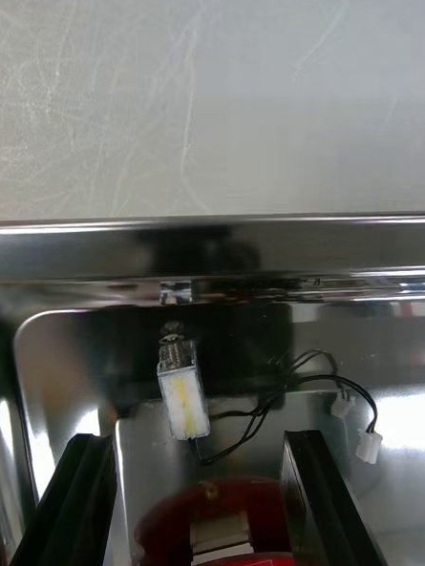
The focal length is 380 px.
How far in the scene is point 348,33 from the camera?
0.09 metres

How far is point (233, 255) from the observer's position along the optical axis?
75mm

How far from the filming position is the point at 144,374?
11.5cm

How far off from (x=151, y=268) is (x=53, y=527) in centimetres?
5.3

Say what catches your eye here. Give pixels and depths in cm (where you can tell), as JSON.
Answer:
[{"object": "pale tabletop", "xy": [213, 86], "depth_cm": 9.5}, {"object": "metal tray", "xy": [213, 249], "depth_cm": 7.5}, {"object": "black cable", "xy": [268, 407]}]

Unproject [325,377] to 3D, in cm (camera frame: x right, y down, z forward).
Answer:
(3.5, 3.0, 12.0)

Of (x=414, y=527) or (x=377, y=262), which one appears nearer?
(x=377, y=262)

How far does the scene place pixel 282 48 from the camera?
9.4 cm

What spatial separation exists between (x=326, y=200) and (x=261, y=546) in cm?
12.3

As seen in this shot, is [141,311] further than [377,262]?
Yes

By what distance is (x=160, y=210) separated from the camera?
103mm

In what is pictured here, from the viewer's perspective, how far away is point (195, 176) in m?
0.10

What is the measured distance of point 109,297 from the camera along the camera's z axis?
106mm

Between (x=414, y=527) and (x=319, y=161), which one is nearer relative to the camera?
(x=319, y=161)

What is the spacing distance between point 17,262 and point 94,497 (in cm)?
5.2

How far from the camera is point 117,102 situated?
0.09 meters

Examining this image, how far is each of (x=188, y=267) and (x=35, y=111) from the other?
0.06 m

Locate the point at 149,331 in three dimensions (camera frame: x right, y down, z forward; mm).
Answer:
(-19, 14, 111)
